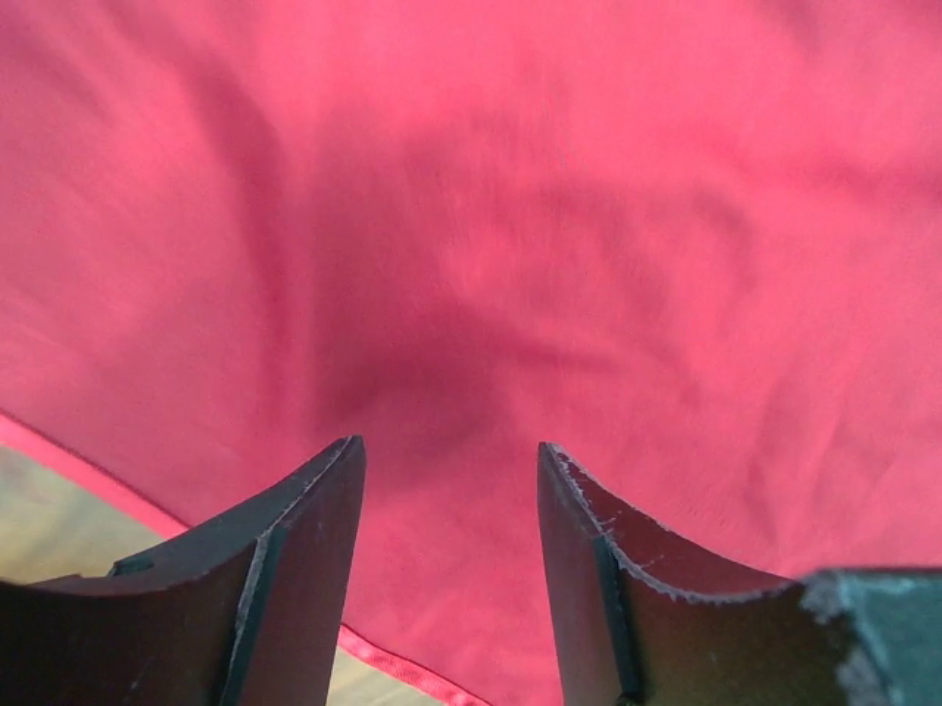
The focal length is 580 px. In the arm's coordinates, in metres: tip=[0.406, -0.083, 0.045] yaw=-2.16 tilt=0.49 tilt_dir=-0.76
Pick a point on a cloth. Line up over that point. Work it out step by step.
Cloth: pixel (452, 231)
Going straight down, the gripper lands at: (444, 408)
Gap right in the image: about 0.003 m
Gap up in the image: about 0.053 m
Image right, in the arm's axes = (cos(yaw), sin(yaw)) = (cos(-2.16), sin(-2.16)) = (-0.556, -0.831)
Image up, in the arm's axes = (-sin(yaw), cos(yaw)) = (0.831, -0.556)
Move = gap right * image right + gap up * image up = 0.003 * (-0.556, -0.831) + 0.053 * (0.831, -0.556) = (0.042, -0.032) m
New position = tip + move = (0.406, -0.083) + (0.042, -0.032) = (0.448, -0.115) m
Distance to move = sqrt(0.042^2 + (-0.032)^2) = 0.053 m
Lined up to begin with (within 0.02 m)? 0.053 >= 0.02, so no
